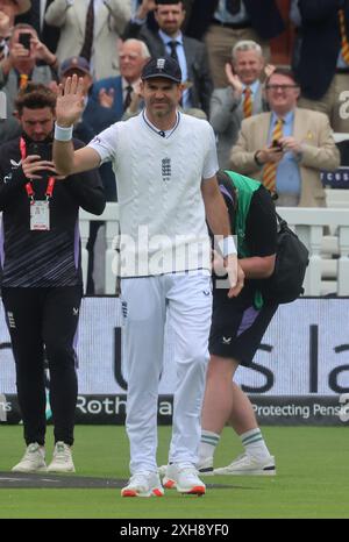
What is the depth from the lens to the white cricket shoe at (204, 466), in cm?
1014.8
